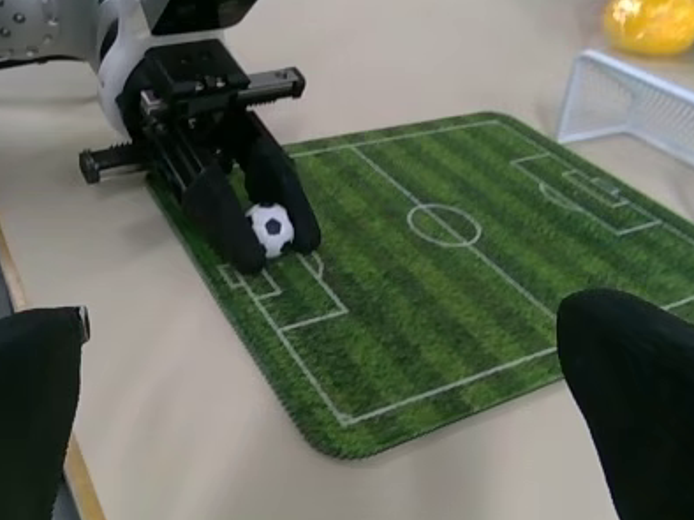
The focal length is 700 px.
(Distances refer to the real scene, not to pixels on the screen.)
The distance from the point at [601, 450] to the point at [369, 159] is 11.8 in.
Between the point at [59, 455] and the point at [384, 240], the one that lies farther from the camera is the point at [384, 240].
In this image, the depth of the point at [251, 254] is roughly 10.9 in.
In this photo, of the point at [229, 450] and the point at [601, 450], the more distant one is the point at [229, 450].
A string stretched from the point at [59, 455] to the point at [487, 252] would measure 9.8 in.
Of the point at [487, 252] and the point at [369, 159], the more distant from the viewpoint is the point at [369, 159].
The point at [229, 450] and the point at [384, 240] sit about 5.3 in from each other.
